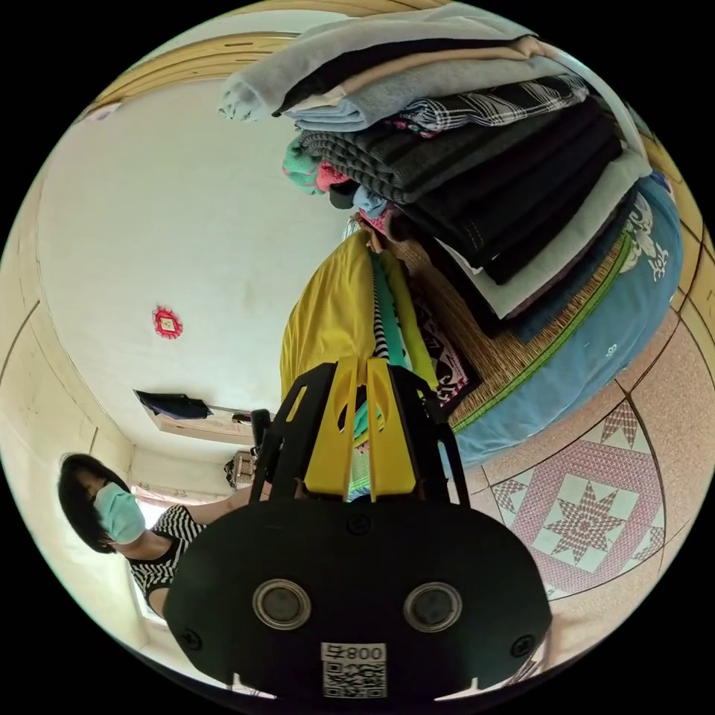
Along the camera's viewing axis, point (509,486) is 575mm out.
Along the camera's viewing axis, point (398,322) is 275mm out.
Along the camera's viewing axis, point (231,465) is 2582mm out.
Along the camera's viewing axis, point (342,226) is 909mm out.
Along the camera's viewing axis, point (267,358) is 1455mm out.
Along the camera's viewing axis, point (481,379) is 289mm out.
